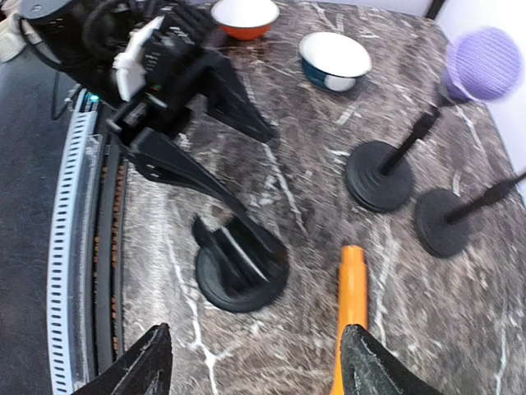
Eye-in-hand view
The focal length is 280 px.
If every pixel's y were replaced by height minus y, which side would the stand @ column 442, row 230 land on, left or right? right
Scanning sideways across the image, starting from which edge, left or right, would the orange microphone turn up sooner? right
